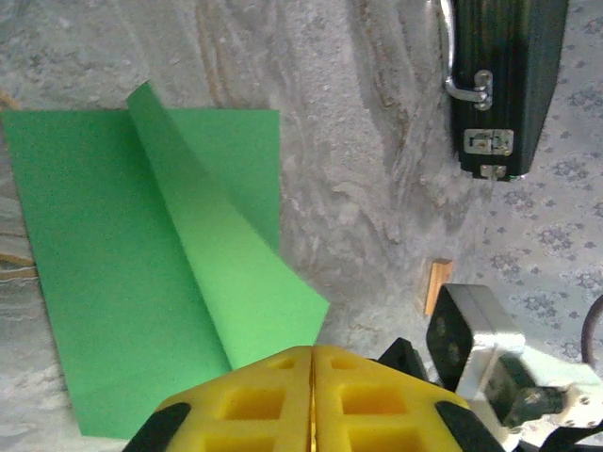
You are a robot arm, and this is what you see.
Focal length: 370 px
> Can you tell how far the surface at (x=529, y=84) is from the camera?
30.0 centimeters, roughly.
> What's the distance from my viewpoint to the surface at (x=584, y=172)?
Depth: 58.1 centimeters.
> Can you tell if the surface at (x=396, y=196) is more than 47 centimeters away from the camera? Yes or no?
No.
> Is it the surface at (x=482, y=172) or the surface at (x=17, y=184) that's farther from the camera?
The farther one is the surface at (x=482, y=172).
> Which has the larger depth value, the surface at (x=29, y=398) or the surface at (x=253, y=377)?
The surface at (x=29, y=398) is deeper.
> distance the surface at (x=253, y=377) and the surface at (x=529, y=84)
Roughly 33.2 centimeters.
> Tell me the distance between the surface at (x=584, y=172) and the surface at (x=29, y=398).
Roughly 72.0 centimeters in a straight line.
